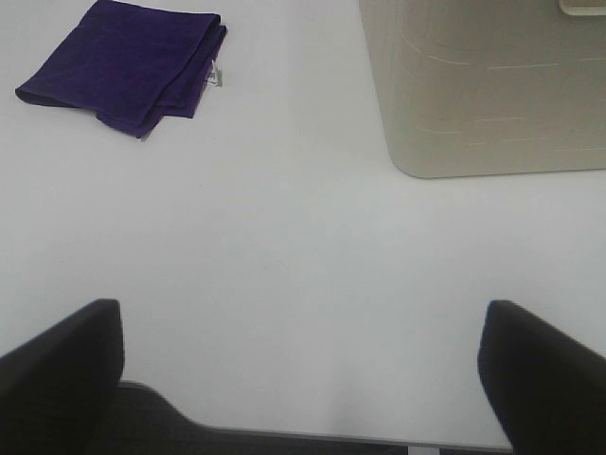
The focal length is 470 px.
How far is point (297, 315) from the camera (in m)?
0.347
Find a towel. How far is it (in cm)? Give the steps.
Pixel: (133, 63)
Edge pixels: (64, 40), (203, 84)
Apparent span = √((203 - 64)² + (84 - 40)²) = 146 px
Actual span ≈ 15.3 cm
Distance = focal length × actual span / apparent span = 470 × 15.3 / 146 = 49.3 cm
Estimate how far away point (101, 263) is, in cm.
37.3
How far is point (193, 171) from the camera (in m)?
0.425
